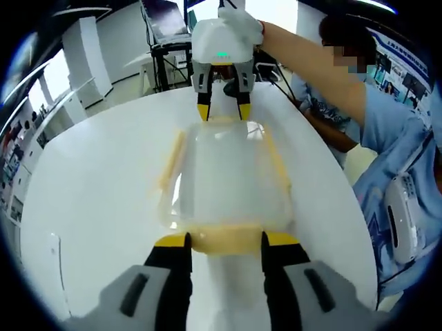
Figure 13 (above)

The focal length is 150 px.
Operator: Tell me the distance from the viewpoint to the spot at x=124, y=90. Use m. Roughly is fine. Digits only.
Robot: 2.47
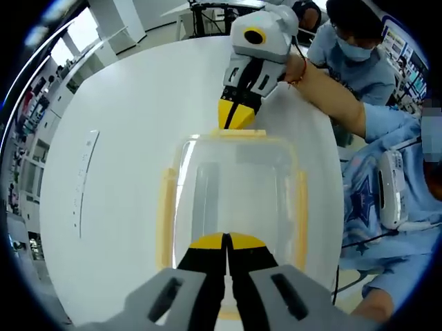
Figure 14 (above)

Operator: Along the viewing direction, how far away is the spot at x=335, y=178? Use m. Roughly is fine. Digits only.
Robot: 0.20
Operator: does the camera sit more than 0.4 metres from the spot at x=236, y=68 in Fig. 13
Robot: No.
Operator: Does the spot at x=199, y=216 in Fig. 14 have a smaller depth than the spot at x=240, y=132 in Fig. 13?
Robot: Yes.
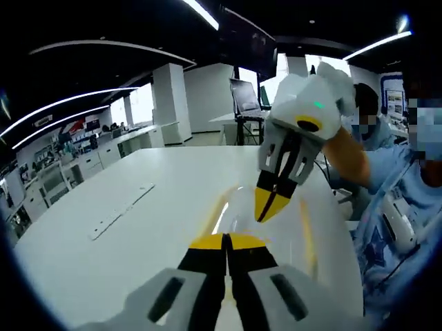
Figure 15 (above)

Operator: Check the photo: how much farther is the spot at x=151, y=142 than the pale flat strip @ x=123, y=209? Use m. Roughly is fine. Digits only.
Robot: 2.33
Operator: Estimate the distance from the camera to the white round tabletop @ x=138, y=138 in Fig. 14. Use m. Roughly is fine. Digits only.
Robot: 0.26
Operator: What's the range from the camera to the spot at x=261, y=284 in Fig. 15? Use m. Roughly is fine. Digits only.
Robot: 0.04
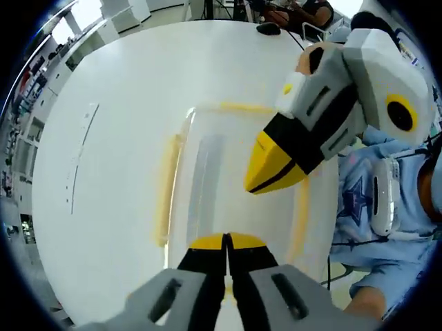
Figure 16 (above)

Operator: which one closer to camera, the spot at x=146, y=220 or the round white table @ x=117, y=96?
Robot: spot at x=146, y=220
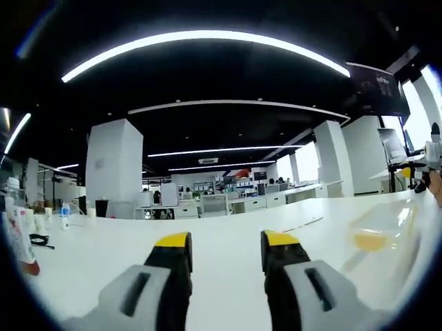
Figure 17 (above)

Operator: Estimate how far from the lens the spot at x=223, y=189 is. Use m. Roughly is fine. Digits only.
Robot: 4.90
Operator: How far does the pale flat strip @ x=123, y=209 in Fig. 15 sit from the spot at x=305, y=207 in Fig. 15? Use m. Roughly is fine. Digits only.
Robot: 0.50
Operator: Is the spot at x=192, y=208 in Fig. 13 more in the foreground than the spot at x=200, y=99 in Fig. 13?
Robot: Yes.
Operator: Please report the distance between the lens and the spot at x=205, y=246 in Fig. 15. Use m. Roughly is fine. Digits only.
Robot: 0.08
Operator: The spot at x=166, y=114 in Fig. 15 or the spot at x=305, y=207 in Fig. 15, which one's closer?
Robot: spot at x=305, y=207 in Fig. 15
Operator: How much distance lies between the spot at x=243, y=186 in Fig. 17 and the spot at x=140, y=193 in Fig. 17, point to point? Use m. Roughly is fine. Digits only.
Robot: 3.49
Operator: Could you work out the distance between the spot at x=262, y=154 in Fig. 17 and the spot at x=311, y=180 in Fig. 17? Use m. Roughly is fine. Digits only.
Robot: 2.27
